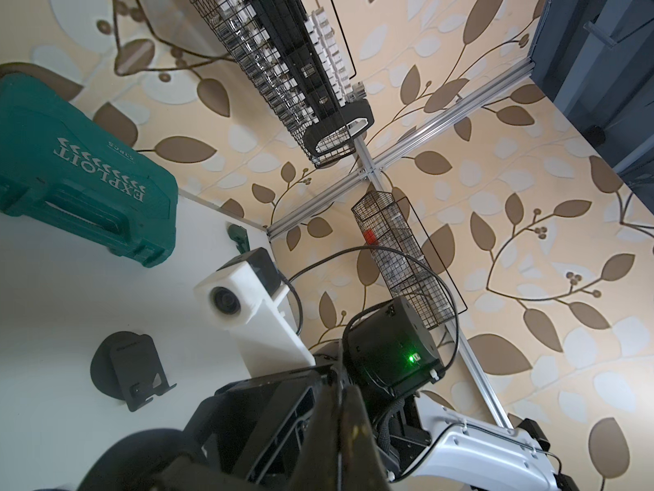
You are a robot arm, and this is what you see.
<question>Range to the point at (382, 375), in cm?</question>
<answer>Approximately 22.5 centimetres.</answer>
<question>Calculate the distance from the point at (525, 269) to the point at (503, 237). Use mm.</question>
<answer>Approximately 94 millimetres.</answer>
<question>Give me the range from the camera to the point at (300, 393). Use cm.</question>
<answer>Approximately 15.3 centimetres.</answer>
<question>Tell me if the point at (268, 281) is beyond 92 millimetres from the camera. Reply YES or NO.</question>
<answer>YES.</answer>
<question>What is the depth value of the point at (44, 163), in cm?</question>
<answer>Approximately 36.0 centimetres.</answer>
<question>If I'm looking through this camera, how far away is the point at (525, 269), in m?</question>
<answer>Approximately 0.697 metres.</answer>
